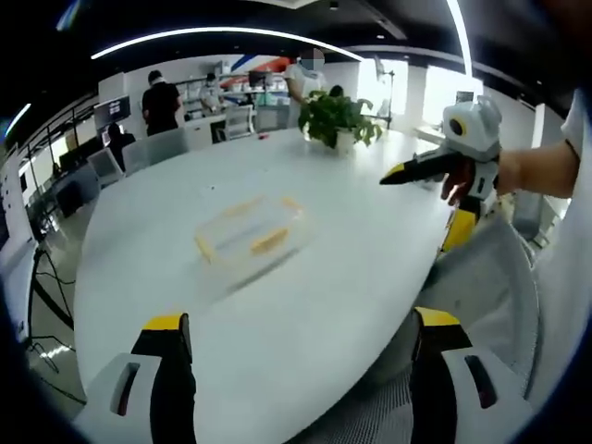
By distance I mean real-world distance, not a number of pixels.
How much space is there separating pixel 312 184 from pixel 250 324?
1.439ft

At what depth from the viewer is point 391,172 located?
26.9cm

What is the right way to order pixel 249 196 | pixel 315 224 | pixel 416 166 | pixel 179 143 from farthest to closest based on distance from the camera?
pixel 179 143 > pixel 249 196 > pixel 315 224 > pixel 416 166

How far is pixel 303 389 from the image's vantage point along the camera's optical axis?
0.555 feet

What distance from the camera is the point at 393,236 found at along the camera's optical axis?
39.6cm

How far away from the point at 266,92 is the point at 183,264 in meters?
4.104

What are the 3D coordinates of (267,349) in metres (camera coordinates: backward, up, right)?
(-0.212, -0.162, -0.043)

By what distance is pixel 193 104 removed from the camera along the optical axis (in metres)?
3.431

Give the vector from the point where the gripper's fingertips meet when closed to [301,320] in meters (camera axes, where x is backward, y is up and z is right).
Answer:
(-0.125, -0.085, 0.002)

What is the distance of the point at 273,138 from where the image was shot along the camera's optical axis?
109.2 centimetres

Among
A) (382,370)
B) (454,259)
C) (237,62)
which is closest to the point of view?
(382,370)

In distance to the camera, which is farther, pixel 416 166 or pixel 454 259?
pixel 454 259

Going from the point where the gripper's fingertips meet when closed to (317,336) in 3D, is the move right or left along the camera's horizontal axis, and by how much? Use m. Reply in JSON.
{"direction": "right", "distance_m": 0.024}

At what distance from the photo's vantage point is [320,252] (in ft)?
1.169

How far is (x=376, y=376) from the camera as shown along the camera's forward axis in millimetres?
182

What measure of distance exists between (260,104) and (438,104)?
445.8cm

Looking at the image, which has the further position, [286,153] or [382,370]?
[286,153]

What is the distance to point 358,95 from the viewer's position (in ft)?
16.021

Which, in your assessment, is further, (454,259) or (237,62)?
(237,62)

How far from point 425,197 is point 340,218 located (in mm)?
347

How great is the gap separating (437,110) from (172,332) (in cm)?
585.1

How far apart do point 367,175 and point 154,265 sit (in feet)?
2.251

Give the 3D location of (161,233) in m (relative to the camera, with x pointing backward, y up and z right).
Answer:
(-0.385, -0.026, -0.335)

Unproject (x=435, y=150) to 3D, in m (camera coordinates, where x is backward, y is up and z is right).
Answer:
(-0.226, 0.107, 0.198)

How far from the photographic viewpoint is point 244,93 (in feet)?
12.951

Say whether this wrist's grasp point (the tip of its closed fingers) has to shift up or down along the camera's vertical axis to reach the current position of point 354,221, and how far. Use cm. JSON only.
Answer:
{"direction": "up", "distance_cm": 5.3}

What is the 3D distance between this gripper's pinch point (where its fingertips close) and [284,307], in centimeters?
15.9
